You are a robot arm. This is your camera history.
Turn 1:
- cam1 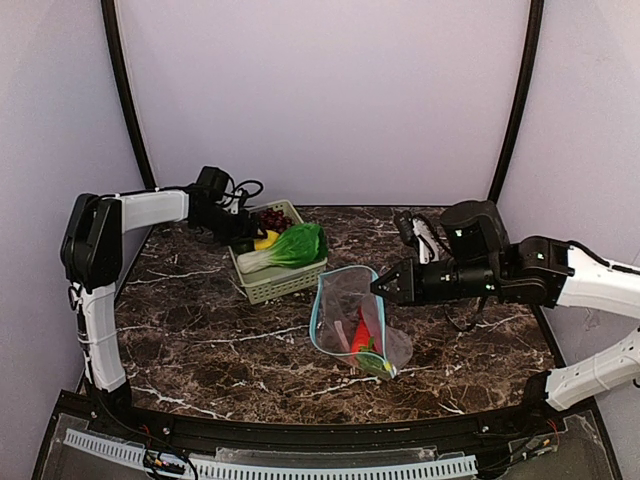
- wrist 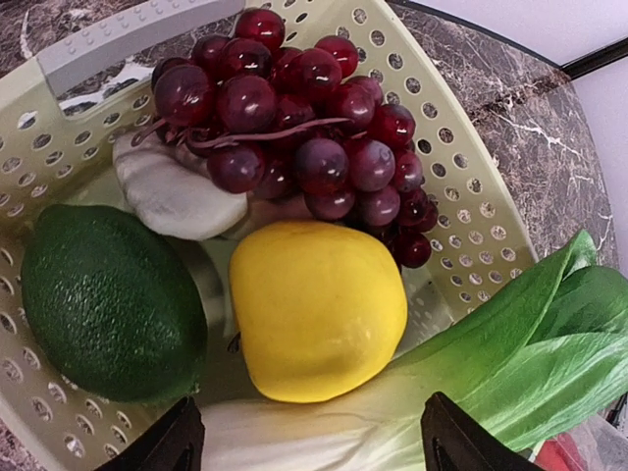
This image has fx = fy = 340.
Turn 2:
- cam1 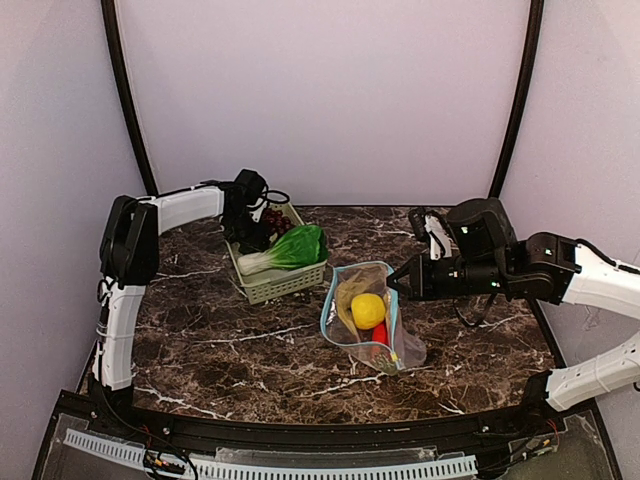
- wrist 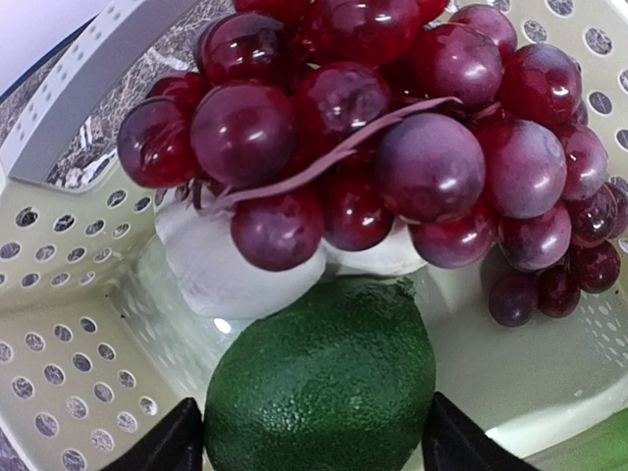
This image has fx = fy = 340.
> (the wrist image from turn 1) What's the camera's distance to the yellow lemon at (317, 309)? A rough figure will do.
107mm
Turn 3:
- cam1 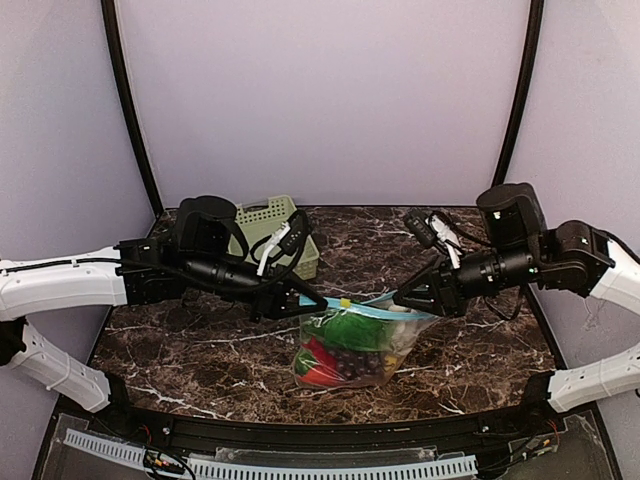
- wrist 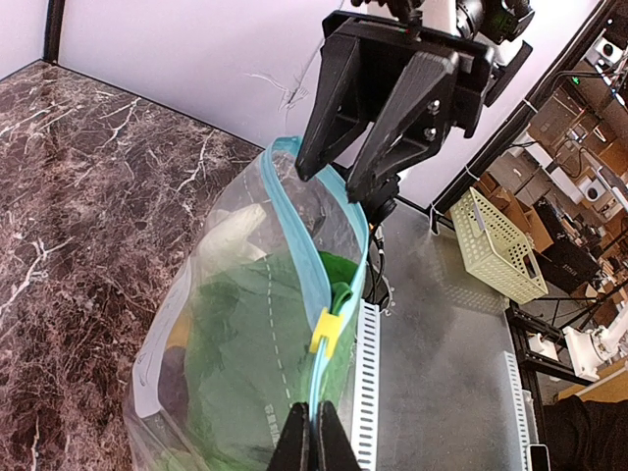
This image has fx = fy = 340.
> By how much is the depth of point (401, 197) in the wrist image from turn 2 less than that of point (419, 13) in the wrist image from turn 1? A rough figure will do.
222mm
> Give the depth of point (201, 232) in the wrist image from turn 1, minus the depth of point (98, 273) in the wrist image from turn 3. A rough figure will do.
-221mm
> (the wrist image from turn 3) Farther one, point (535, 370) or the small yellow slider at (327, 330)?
Point (535, 370)
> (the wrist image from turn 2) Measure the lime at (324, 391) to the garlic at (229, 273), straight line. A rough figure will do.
38mm
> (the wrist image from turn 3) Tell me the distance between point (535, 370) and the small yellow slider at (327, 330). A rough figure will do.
759mm
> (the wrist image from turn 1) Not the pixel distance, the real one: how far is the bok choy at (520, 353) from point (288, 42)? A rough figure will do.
185mm
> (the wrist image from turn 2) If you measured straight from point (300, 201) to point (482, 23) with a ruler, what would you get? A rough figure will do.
64mm
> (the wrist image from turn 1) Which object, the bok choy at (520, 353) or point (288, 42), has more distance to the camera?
Point (288, 42)
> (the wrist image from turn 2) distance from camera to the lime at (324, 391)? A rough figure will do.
68mm
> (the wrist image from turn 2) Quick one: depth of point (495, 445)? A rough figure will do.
57mm
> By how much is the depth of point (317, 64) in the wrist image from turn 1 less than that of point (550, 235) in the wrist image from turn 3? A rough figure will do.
2661mm
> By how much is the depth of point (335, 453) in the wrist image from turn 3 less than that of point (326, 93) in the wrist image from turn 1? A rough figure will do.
53mm
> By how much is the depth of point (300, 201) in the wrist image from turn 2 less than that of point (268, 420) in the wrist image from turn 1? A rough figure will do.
57mm
